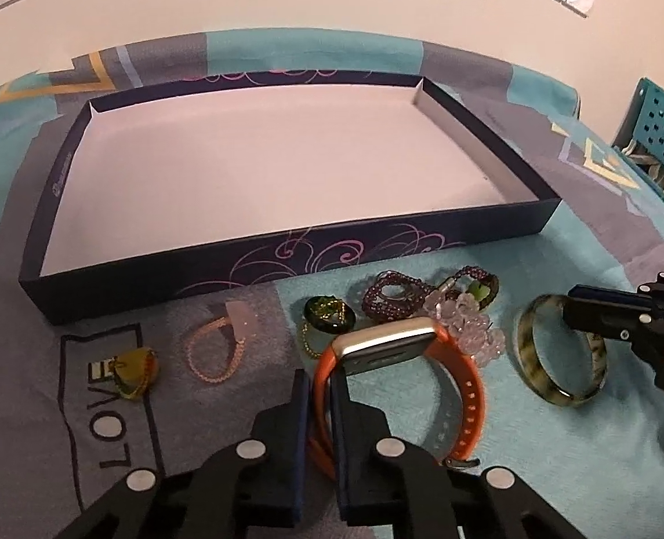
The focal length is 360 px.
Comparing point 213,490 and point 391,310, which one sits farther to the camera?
point 391,310

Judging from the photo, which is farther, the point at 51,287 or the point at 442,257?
the point at 442,257

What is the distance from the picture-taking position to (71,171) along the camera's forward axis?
173mm

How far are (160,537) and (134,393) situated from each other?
0.070 m

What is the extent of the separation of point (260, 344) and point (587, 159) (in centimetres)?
43.1

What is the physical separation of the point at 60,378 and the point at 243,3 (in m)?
0.368

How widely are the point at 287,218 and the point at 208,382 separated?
0.314 ft

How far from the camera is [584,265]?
0.208 m

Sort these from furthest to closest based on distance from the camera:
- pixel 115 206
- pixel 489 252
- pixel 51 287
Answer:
pixel 489 252 > pixel 115 206 > pixel 51 287

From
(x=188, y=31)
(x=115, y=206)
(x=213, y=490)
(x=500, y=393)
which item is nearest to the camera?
(x=213, y=490)

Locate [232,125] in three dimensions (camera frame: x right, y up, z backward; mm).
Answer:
(-72, 108, -242)

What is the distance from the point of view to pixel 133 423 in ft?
0.355

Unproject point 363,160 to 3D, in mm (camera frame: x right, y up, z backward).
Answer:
(22, 74, -234)

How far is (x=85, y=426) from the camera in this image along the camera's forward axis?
10.2 cm

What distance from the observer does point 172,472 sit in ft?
0.331

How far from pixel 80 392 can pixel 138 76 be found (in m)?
0.318

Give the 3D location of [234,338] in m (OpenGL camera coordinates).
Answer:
(-0.040, -0.028, -0.140)

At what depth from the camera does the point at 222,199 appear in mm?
190

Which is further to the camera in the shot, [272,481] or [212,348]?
[212,348]

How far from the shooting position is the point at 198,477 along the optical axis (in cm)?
6.4

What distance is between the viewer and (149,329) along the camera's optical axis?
13.5cm

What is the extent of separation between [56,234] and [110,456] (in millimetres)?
120

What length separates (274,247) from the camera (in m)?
0.142
